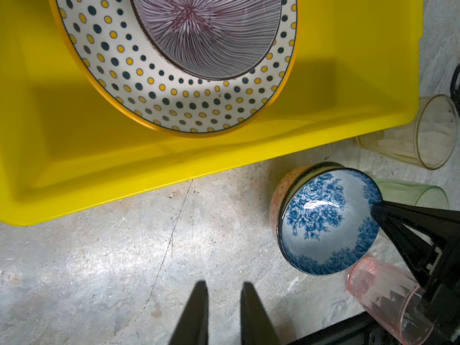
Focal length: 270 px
1. how far left right up down to get on the dotted plate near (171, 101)
(Unit: inches)
1.6 inches left; 0.6 inches up
2. Would moving the gripper 10 inches in its pointing direction leave it still before the dotted plate? True or false?
False
